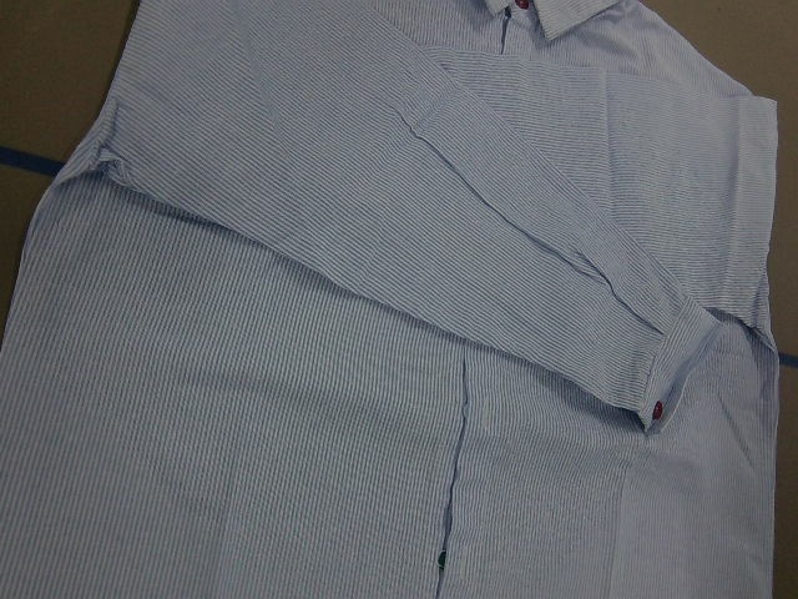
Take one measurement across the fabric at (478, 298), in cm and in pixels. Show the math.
Real span ≈ 54.1 cm
Opposite edges: (14, 298), (767, 298)
Span in the image = 767 - 14 = 753 px
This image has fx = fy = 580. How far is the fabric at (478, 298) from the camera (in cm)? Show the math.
Depth = focal length * real span / span in the image = 580 * 54.1 / 753 = 41.7 cm
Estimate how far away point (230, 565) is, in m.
0.321
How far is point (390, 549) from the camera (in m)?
0.350
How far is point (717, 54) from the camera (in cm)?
53.3
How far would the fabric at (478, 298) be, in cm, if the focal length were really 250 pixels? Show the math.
Depth = focal length * real span / span in the image = 250 * 54.1 / 753 = 18.0 cm
